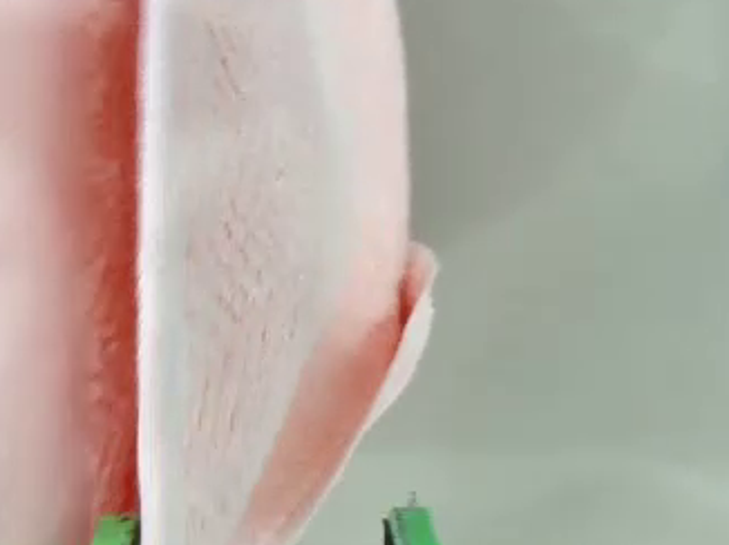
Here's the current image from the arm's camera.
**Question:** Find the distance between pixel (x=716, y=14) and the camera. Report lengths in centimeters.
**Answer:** approximately 46.3 cm

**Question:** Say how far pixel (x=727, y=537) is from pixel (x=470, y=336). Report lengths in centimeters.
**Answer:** approximately 22.5 cm

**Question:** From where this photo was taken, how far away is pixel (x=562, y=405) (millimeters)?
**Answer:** approximately 500 mm

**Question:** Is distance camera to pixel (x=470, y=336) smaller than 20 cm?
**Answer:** no

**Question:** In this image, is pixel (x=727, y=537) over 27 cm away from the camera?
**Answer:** yes

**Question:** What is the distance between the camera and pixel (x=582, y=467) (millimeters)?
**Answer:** approximately 502 mm

